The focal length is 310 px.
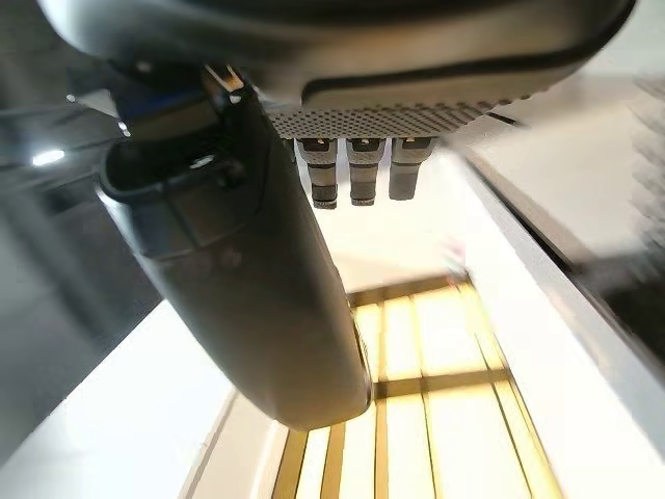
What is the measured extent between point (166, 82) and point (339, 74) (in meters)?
0.027

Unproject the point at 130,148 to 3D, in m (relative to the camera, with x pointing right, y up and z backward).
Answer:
(-0.032, 0.018, -0.050)

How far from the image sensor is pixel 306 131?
0.087m

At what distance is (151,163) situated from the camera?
5.0 centimetres

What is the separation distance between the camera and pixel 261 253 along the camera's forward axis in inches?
2.37

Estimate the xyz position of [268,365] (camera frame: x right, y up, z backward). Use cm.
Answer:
(-1.5, -2.5, -7.5)

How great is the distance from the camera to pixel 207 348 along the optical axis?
7.5 cm

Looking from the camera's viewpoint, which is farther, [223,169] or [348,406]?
[348,406]

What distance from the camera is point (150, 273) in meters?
0.061

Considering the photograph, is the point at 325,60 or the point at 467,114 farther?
the point at 467,114

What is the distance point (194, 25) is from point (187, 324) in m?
0.055

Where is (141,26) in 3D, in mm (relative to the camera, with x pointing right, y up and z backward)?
(-28, 34, -45)

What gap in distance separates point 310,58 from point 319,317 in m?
0.051

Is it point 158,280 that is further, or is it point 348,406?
point 348,406

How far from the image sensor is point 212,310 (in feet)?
0.208

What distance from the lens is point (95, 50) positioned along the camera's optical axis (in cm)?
4.6

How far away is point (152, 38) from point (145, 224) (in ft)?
0.091

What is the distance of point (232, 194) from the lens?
5.3 centimetres

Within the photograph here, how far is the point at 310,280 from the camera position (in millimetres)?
68

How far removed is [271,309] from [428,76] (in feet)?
0.172
